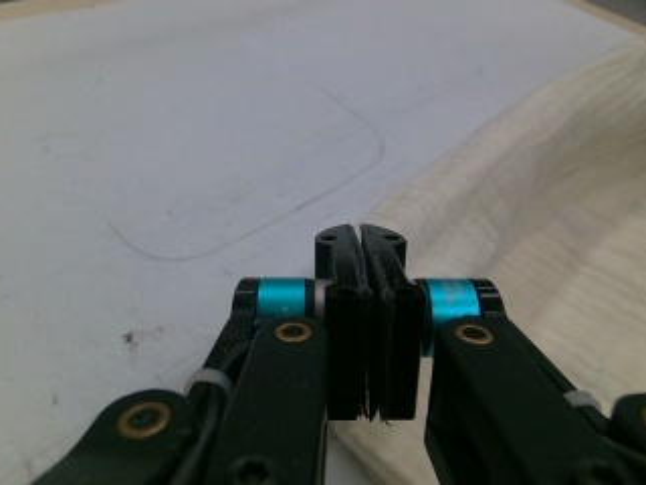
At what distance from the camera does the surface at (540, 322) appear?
around 0.177 metres
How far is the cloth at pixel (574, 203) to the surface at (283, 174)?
around 0.151 metres
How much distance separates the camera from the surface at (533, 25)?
around 0.406 metres
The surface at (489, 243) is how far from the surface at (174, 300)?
around 0.133 metres
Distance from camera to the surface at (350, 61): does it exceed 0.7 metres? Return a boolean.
false
